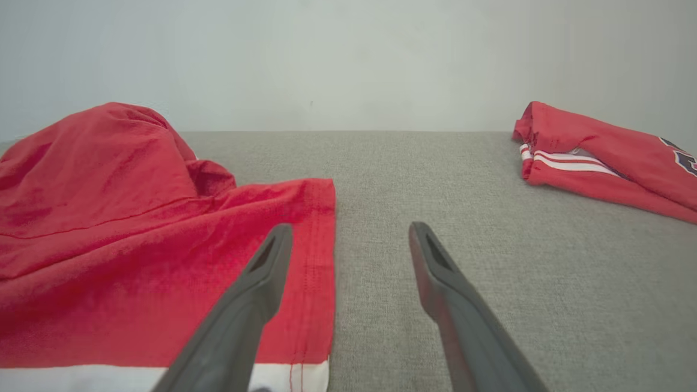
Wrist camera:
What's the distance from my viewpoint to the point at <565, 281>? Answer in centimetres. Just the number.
18.0

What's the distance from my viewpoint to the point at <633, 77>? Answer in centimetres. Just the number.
48.9

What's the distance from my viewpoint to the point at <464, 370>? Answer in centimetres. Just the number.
5.9

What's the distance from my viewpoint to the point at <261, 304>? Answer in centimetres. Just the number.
8.0

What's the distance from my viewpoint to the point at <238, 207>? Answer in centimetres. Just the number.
20.0

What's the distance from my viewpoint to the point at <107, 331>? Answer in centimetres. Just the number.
16.1

